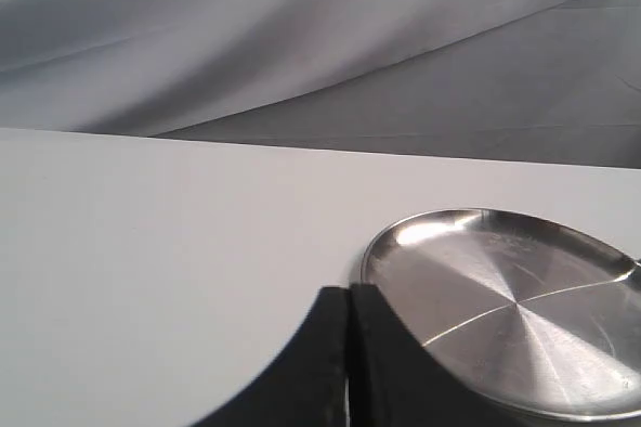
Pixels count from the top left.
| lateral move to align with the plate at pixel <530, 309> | right 149 mm |
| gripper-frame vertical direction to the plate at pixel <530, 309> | down |
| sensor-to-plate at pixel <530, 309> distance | 435 mm |
